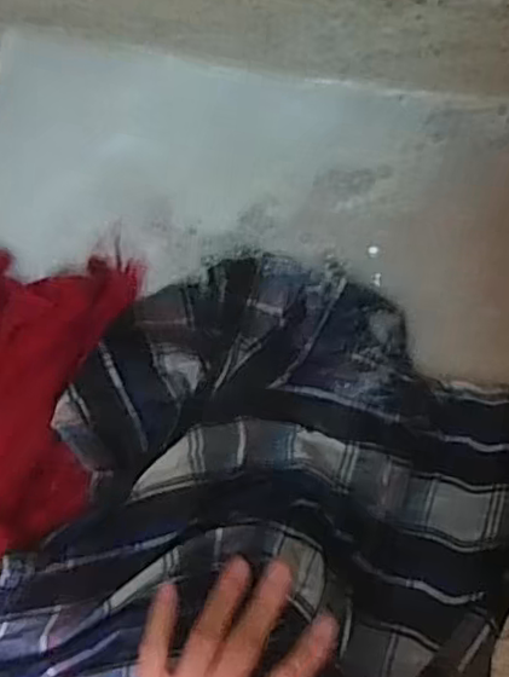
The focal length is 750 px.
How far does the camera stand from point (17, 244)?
1.940 feet

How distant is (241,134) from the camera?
56.6 cm

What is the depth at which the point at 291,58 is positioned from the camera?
539mm

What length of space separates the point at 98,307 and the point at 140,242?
62 mm

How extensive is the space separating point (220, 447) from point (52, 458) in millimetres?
114

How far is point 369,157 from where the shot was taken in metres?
0.56

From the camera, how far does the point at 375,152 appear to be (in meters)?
0.56

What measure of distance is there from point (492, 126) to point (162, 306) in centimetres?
26.3

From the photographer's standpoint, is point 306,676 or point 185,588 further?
point 185,588

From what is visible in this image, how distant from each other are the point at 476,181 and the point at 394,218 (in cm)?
6.1

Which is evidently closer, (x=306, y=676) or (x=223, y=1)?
(x=306, y=676)

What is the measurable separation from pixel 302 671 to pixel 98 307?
0.30 metres

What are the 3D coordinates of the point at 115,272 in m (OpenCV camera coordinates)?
(-0.103, -0.047, 0.577)

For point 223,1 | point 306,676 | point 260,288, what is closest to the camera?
point 306,676

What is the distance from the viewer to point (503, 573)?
0.45 metres

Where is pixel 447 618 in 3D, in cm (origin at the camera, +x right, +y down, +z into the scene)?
(12.0, 17.3, 43.8)

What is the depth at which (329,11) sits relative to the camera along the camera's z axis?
0.47 meters

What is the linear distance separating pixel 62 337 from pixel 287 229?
0.588 ft

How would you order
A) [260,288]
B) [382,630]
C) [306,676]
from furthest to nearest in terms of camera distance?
[260,288] → [382,630] → [306,676]

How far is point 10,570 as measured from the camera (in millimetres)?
421

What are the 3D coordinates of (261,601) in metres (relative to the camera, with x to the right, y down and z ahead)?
(0.004, 0.143, 0.390)

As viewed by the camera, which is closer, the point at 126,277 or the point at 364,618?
the point at 364,618

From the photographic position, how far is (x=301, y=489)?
1.602 feet
